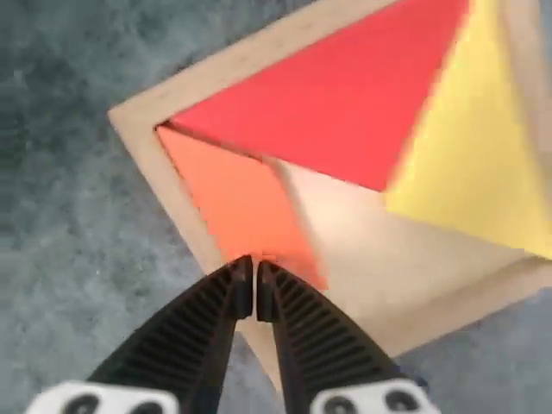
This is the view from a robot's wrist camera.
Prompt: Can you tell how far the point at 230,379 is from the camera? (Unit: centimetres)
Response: around 15.0 centimetres

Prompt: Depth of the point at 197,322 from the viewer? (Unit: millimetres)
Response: around 95 millimetres

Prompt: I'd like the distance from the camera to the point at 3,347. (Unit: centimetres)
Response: around 13.7 centimetres

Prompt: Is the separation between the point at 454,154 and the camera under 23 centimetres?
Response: yep

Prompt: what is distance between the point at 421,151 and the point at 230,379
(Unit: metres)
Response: around 0.109 metres

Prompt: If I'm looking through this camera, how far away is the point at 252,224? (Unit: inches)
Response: around 4.9 inches

